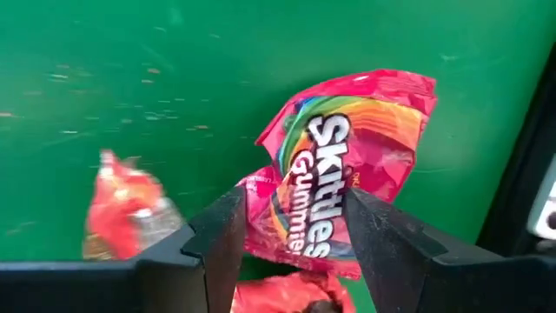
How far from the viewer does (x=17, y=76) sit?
0.100 meters

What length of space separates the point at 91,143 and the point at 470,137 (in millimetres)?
174

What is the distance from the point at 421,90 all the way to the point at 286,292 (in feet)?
0.306

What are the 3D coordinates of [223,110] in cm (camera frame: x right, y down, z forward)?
(-2.2, -1.8, 11.6)

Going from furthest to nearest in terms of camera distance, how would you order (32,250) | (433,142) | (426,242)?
(433,142) > (32,250) > (426,242)

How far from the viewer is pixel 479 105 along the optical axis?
0.139m

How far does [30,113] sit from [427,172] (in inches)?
6.84

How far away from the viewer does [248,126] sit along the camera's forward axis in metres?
0.119

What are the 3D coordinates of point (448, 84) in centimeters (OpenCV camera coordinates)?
(8.1, -3.3, 13.3)

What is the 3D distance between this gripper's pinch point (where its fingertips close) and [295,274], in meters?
0.033

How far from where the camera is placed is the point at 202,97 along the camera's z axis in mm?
113

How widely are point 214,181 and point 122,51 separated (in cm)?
6.1

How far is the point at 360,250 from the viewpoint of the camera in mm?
92

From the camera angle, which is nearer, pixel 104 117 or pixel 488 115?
pixel 104 117

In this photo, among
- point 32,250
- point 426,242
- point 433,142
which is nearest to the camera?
point 426,242

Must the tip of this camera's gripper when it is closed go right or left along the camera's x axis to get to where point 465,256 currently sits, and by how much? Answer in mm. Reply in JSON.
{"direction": "right", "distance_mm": 28}

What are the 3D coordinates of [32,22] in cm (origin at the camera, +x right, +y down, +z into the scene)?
(-8.6, -4.7, 9.8)

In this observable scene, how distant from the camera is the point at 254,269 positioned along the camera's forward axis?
133 mm

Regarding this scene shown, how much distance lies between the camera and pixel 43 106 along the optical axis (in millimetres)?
104

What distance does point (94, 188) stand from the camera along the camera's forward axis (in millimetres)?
114

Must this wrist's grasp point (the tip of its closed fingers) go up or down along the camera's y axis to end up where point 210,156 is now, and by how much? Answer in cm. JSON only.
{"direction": "up", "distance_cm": 1.8}

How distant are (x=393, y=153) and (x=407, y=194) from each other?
0.051 m

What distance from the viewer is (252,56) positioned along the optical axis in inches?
4.47

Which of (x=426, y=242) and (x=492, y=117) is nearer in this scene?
(x=426, y=242)

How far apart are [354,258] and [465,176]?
8.2 centimetres

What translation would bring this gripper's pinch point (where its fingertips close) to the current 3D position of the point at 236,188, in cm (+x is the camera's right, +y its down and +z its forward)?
(-2.6, -0.6, -0.6)

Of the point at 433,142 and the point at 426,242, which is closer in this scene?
the point at 426,242
